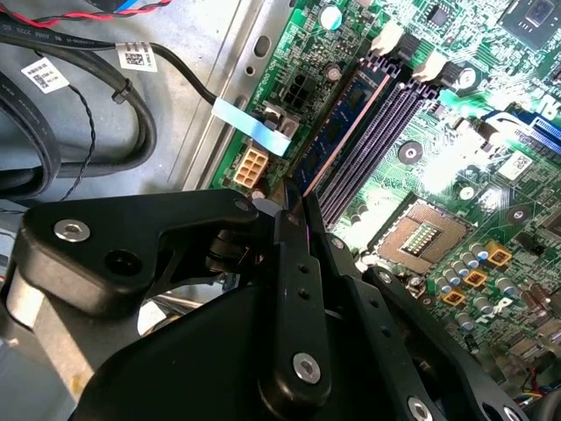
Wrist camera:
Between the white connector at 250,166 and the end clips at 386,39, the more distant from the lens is the white connector.
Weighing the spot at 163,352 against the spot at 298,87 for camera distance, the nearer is the spot at 163,352.
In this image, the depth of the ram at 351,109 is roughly 14.7 cm.
